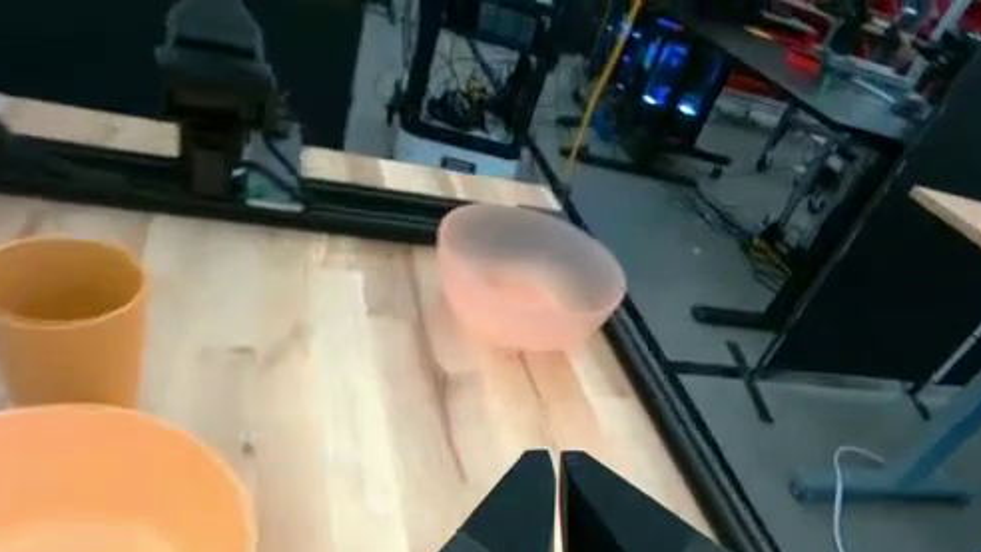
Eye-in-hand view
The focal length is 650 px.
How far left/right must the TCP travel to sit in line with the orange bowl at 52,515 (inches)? 9.3 inches to the left
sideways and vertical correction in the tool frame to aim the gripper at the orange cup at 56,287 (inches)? 10.1 inches to the left; 1.2 inches down
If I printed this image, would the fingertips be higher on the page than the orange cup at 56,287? no
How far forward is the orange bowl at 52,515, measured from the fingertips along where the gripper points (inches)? approximately 7.2 inches
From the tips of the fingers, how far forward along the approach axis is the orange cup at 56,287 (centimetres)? approximately 25.5 centimetres
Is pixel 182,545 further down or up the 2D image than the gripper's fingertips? down
